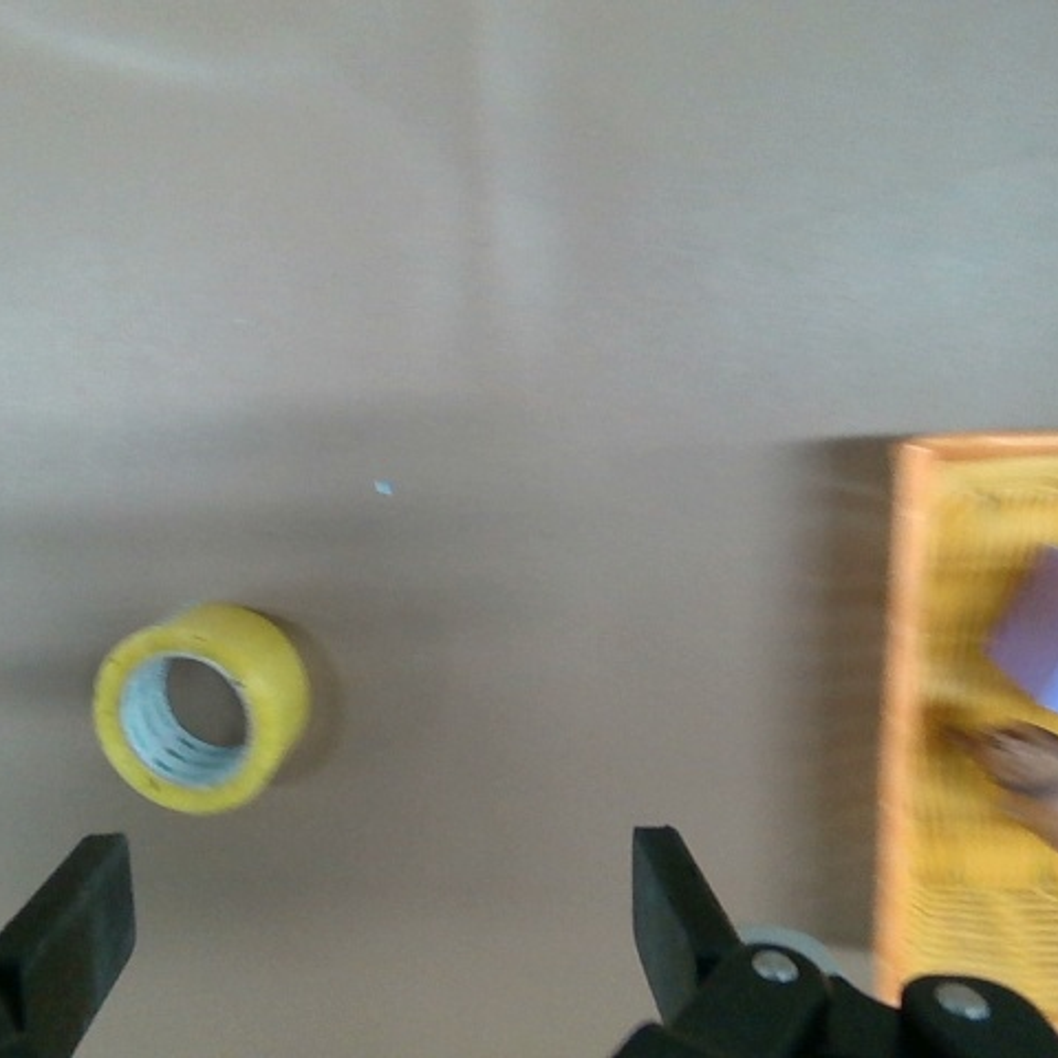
Input: Compared to 0.2 m, is the tape wider?
[1] No
[2] Yes
Output: 1
Input: What's the z-distance of the tape from the camera?
[1] 0.723 m
[2] 1.851 m
[3] 0.451 m
[4] 1.157 m
Output: 3
